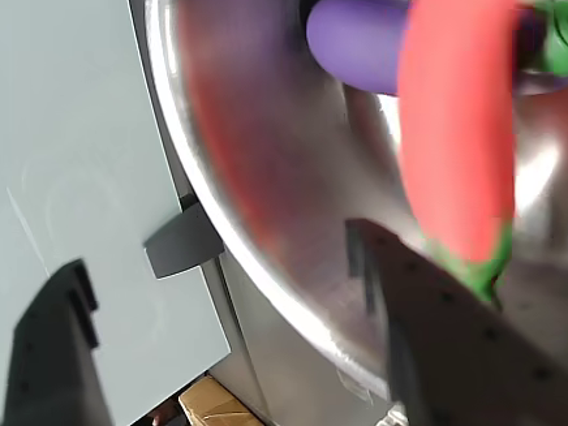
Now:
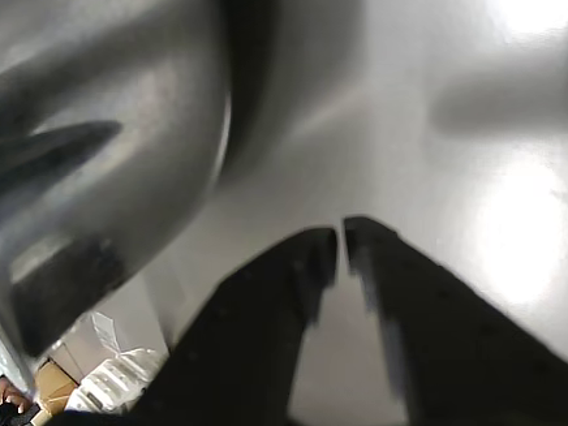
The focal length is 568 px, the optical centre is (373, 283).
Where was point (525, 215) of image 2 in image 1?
out of view
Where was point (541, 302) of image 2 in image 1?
out of view
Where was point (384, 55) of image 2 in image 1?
out of view
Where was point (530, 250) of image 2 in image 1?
out of view
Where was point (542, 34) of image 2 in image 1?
out of view
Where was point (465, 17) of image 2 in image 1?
out of view
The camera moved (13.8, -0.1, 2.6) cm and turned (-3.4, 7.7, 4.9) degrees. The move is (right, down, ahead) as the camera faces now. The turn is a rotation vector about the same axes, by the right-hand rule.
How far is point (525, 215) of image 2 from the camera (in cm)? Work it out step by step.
In image 1: out of view, so can't triangulate
Estimated depth ≈ 13.8 cm
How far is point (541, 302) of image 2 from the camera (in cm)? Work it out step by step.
In image 1: out of view, so can't triangulate
Estimated depth ≈ 15.2 cm
